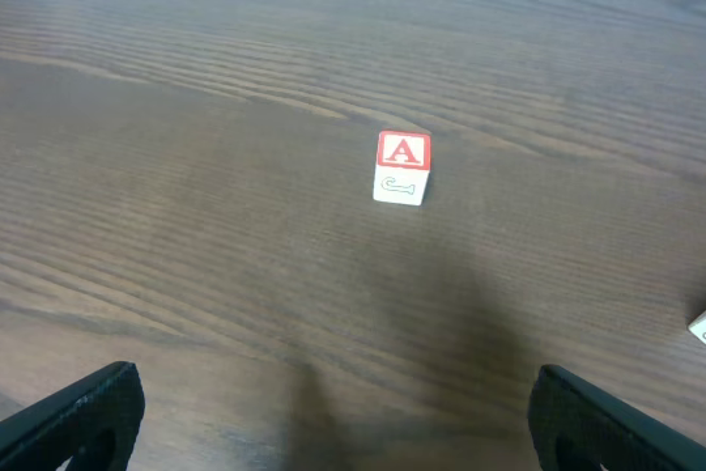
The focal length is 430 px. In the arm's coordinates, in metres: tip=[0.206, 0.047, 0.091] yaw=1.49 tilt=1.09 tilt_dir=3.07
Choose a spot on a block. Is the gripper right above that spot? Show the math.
Block: at (403, 156)
Where the gripper would land: (330, 462)
Error right in the image ≈ 0.039 m
Error up in the image ≈ 0.150 m
Image right, in the arm's axes = (cos(yaw), sin(yaw)) = (cos(1.49), sin(1.49)) = (0.081, 0.997)
Image up, in the arm's axes = (-sin(yaw), cos(yaw)) = (-0.997, 0.081)
Move = error right × image right + error up × image up = 0.039 × (0.081, 0.997) + 0.150 × (-0.997, 0.081) = (-0.146, 0.051) m
Target = tip + move = (0.206, 0.047) + (-0.146, 0.051) = (0.060, 0.098) m
Distance to move = √((-0.146)² + 0.051²) = 0.155 m
Lined up (within 0.02 m)? 0.155 ≥ 0.02, so no
